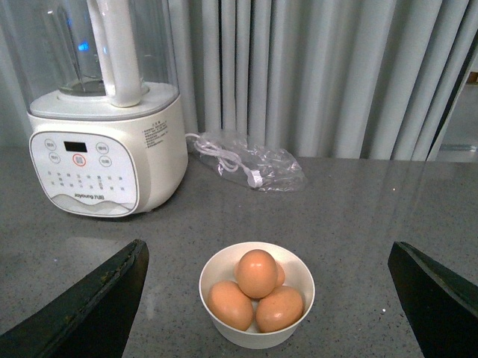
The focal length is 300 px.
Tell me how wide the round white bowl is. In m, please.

The true width of the round white bowl is 0.114 metres.

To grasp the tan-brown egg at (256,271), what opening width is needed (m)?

A gripper closing on the tan-brown egg at (256,271) needs an opening of about 0.044 metres.

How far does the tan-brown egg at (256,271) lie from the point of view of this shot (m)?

The distance between the lens and the tan-brown egg at (256,271) is 0.281 metres.

